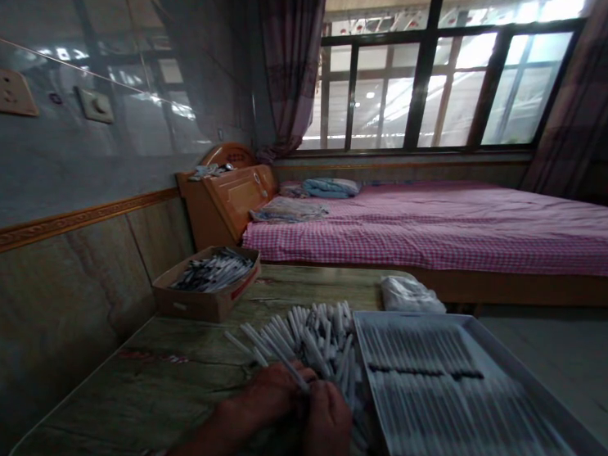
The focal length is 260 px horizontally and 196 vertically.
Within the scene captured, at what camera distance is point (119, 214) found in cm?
67.9

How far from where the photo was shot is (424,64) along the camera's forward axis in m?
2.192

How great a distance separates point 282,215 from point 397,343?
0.933m

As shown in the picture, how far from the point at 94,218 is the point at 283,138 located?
2123 millimetres

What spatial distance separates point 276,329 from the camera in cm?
54.9

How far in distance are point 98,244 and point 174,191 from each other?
43.5 centimetres

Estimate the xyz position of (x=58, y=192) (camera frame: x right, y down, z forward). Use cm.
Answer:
(-52.0, -10.0, 50.1)

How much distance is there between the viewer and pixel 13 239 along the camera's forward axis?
1.395 feet

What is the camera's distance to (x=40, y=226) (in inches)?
18.59

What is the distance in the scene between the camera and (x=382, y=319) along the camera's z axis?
1.946ft

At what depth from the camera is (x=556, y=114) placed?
238.6 cm

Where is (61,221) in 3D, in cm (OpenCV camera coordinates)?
(-52.5, -1.9, 51.3)

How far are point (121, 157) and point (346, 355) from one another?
850 mm

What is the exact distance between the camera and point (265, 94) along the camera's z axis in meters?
2.339

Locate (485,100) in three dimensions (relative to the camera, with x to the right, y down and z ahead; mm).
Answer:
(1661, -1559, 2538)

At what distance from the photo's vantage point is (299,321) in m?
0.570
